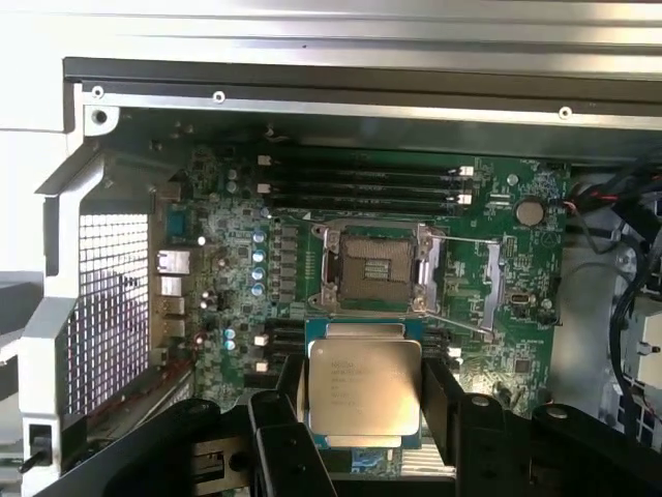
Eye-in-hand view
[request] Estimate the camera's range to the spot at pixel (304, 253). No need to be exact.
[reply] About 13 inches
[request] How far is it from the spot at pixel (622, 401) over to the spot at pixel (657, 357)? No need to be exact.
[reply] About 4 inches
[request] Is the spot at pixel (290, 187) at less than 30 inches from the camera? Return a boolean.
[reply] True
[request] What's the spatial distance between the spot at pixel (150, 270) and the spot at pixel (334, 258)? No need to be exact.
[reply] About 5 inches
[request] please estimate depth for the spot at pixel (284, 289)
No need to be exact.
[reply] About 13 inches
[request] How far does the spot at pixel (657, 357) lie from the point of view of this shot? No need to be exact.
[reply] About 9 inches
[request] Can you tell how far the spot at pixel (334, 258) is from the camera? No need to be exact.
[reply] About 13 inches
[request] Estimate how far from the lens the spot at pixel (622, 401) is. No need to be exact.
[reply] About 13 inches
